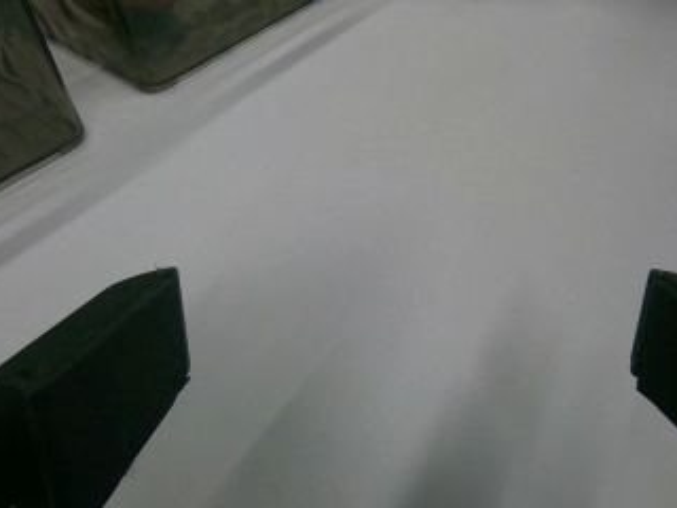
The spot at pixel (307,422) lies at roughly 0.127 m from the camera.
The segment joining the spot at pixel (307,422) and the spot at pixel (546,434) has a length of 0.067 m.
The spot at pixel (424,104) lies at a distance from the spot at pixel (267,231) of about 0.106 m.
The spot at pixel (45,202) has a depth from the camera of 0.173 m.
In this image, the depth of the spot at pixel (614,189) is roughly 0.189 m.
